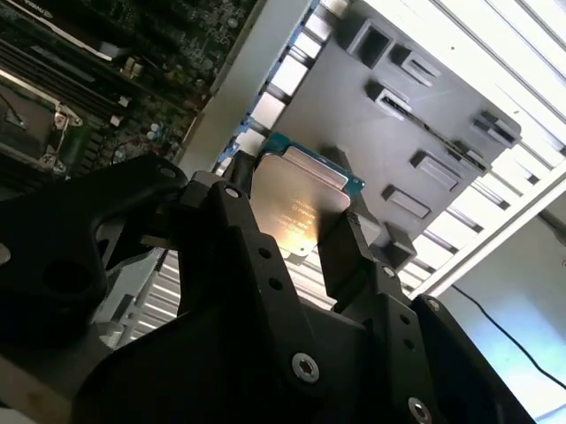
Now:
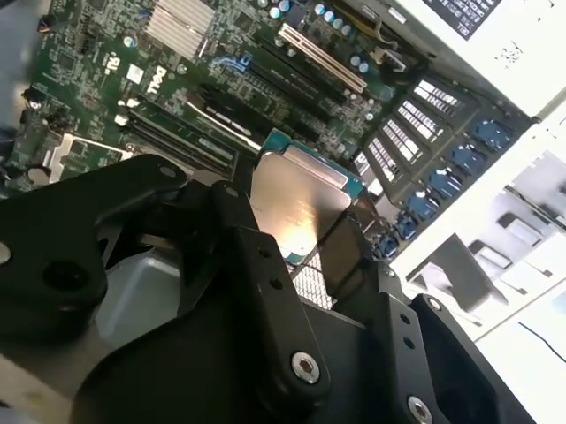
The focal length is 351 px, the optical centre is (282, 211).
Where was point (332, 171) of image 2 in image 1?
moved
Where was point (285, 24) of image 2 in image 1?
out of view
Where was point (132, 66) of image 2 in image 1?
out of view
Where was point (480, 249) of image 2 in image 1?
[391, 194]
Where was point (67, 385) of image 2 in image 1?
on the gripper
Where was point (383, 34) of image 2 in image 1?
out of view
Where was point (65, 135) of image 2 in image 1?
out of view
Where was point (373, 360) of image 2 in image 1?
on the gripper
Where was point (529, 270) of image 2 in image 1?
[455, 224]
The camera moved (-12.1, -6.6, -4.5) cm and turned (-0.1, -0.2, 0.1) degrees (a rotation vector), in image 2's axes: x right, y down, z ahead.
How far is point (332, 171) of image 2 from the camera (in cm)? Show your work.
In image 1: it moved, so can't triangulate
Depth by eye ≈ 14.0 cm
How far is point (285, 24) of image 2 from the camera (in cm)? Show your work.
In image 1: out of view, so can't triangulate
Depth by eye ≈ 27.4 cm
